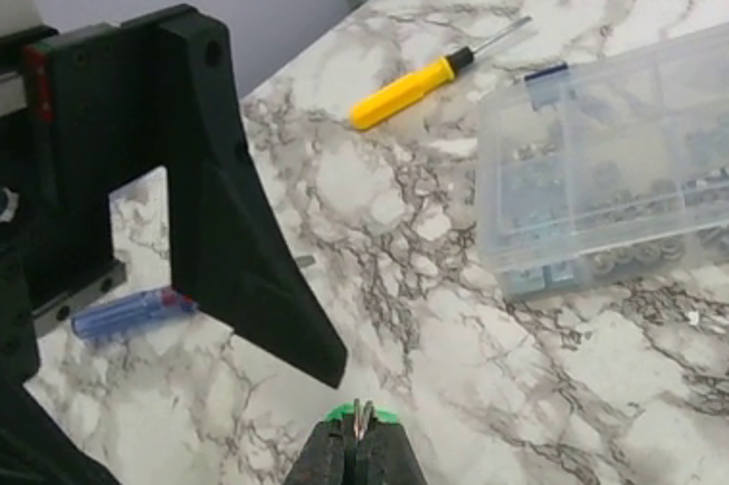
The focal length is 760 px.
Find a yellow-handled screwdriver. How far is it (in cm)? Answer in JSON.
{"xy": [441, 72], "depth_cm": 54.4}
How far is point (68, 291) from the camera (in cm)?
25.0
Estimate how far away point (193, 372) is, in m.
0.480
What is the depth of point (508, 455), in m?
0.355
